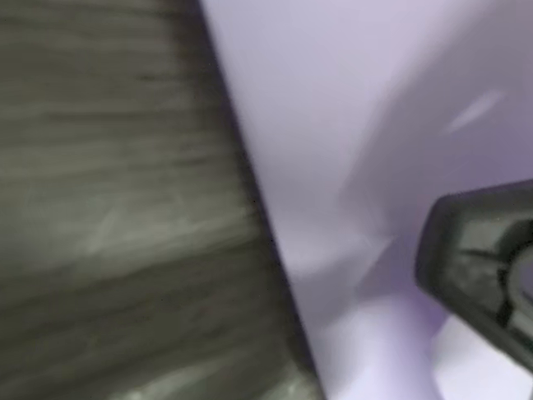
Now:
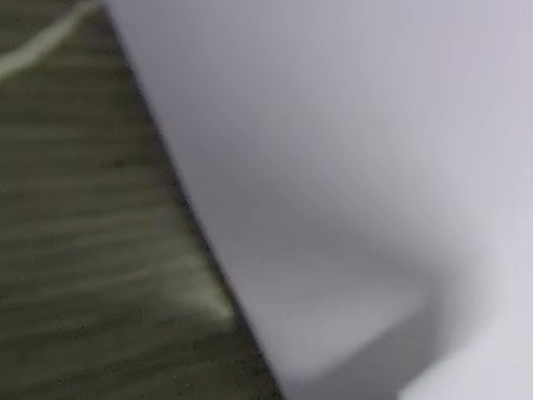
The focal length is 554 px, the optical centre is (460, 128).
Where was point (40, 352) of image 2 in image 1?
out of view
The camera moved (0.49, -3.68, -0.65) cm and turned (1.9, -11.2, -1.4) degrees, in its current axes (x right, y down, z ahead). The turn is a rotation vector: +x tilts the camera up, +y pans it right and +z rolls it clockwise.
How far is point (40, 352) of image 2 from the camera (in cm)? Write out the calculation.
Match in image 1: out of view, so can't triangulate
Estimated depth ≈ 6.0 cm
